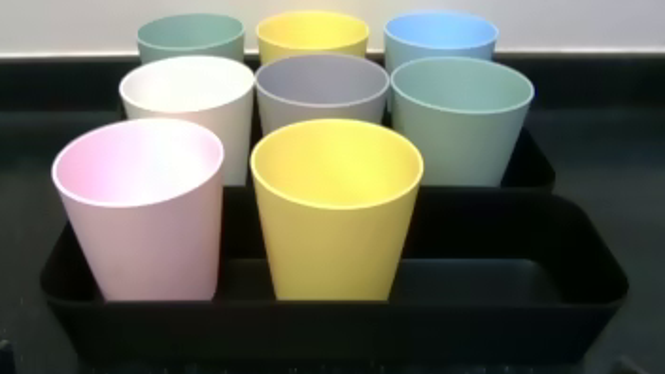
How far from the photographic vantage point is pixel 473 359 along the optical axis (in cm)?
28.3

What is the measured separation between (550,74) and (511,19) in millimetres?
52

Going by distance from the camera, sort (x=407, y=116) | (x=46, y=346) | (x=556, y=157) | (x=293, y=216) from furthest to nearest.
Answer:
(x=556, y=157) → (x=407, y=116) → (x=46, y=346) → (x=293, y=216)

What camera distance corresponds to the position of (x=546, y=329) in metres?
0.268

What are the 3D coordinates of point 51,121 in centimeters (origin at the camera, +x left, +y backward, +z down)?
(22.7, -47.7, -5.3)

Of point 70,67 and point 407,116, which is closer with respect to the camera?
point 407,116

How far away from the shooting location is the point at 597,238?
0.978 feet

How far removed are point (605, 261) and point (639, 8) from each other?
0.894 ft

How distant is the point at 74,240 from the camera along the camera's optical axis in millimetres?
293

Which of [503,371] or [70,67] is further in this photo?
[70,67]

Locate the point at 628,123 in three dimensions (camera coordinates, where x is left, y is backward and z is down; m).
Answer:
(-0.225, -0.491, -0.048)

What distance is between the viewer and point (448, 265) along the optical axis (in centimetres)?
34.0

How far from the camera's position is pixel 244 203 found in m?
0.329

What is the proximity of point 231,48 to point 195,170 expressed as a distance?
142 millimetres

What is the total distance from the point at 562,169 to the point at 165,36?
28.8 cm

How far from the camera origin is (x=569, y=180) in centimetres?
42.1

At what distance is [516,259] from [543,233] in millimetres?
23

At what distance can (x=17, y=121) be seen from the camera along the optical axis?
476mm

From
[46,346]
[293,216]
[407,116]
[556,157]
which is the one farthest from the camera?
[556,157]

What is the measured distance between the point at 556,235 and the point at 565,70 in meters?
0.204

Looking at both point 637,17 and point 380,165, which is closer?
point 380,165

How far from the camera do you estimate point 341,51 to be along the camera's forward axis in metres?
0.396

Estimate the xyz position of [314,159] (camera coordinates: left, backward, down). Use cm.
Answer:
(0.9, -29.3, -1.3)
